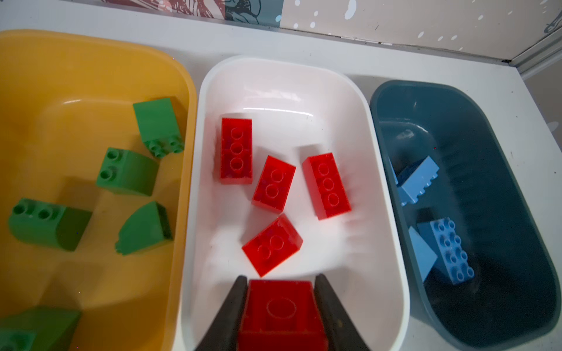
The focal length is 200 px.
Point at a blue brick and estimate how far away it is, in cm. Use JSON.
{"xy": [438, 233], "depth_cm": 22.7}
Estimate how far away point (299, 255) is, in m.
0.204
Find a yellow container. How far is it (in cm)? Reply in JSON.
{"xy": [73, 81], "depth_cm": 18.2}
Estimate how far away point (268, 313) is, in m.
0.079
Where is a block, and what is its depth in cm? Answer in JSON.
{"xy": [330, 202], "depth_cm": 20.7}
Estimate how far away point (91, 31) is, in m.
0.232
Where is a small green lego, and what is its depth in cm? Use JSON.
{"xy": [159, 128], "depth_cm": 18.0}
